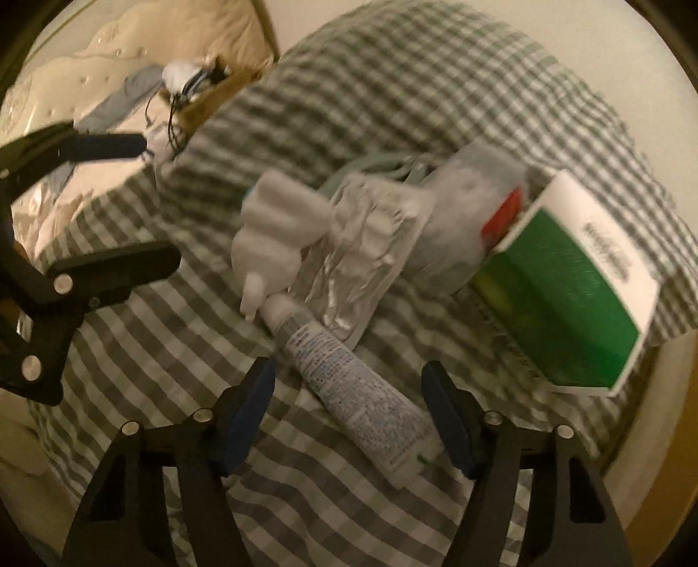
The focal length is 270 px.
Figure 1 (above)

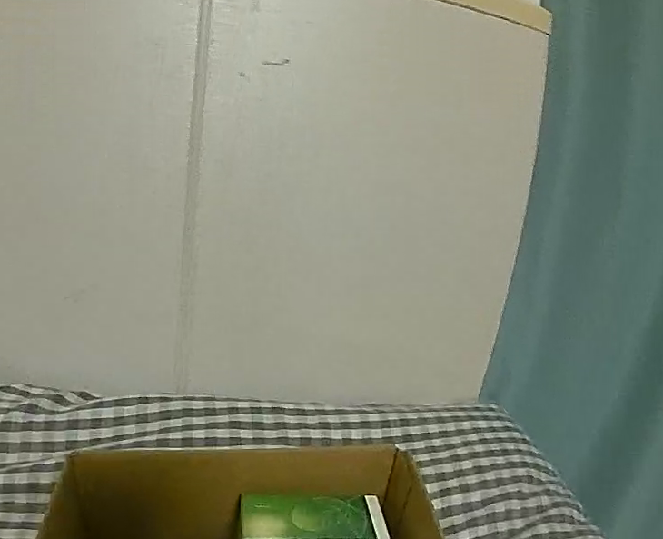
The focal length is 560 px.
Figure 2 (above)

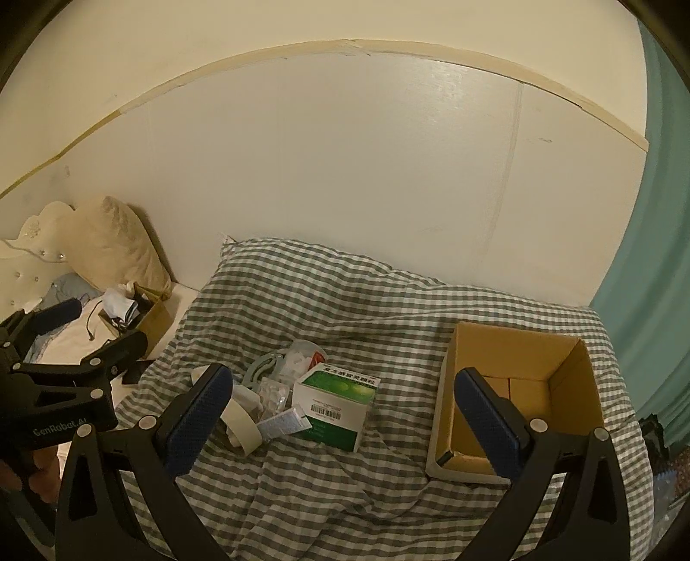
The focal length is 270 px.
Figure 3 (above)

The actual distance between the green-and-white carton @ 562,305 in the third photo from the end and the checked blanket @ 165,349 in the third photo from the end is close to 179 millimetres.
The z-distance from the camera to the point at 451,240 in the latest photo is 440 millimetres.
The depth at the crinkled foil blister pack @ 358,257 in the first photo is 123 millimetres.
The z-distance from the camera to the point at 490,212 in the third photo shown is 389 millimetres.
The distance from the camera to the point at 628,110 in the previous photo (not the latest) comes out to 587 millimetres.
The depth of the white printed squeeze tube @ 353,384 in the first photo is 106 millimetres.
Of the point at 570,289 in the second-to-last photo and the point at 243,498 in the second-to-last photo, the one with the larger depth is the point at 570,289 in the second-to-last photo.
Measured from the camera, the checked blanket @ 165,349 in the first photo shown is 111 millimetres away.
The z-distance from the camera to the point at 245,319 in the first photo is 134 millimetres.
